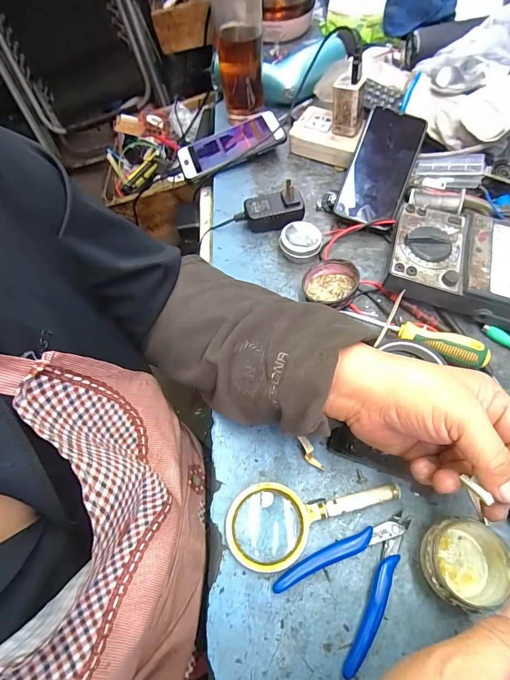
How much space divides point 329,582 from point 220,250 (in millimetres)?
382

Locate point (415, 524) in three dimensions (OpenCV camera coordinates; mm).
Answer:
(139, 159, 286)

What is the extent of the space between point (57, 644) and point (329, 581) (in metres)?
0.19

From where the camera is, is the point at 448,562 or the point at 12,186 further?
the point at 448,562

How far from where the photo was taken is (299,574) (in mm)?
268

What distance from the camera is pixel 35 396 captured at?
8.21 inches

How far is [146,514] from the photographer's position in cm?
24.6

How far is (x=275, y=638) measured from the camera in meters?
0.25

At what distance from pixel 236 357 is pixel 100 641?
20.9 cm

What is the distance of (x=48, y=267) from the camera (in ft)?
0.78

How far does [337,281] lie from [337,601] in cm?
31.8

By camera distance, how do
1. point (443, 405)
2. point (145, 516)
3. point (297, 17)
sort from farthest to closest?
1. point (297, 17)
2. point (145, 516)
3. point (443, 405)

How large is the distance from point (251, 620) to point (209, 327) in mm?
236

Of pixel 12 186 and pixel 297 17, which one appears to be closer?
pixel 12 186

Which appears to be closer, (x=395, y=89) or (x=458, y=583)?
(x=458, y=583)

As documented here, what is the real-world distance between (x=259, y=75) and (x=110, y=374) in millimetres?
552

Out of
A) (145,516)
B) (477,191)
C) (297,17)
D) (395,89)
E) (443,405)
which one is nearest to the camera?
(443,405)

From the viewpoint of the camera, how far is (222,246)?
474 mm

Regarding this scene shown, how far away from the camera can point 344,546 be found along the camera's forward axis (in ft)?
0.90

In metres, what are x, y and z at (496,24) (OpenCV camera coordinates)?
(0.344, -0.440, 0.532)

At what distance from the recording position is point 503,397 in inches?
9.52

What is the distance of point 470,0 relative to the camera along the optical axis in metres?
0.70

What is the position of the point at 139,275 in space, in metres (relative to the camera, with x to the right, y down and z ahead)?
(-0.091, -0.049, 0.305)
